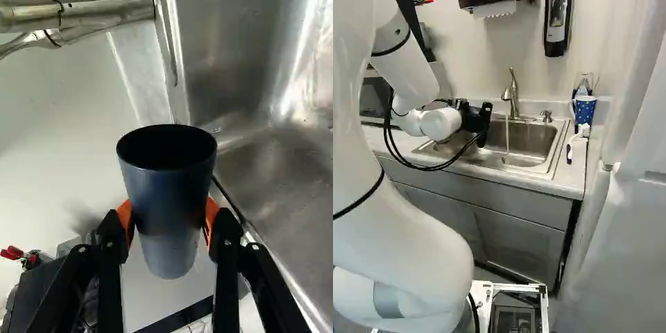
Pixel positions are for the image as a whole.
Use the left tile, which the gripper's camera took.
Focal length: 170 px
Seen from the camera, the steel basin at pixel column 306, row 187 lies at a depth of 0.26 metres.
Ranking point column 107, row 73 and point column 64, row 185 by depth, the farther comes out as point column 64, row 185.
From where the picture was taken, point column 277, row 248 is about 0.22 metres away.
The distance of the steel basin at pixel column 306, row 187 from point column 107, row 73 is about 0.46 metres.
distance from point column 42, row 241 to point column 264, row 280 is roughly 0.86 metres
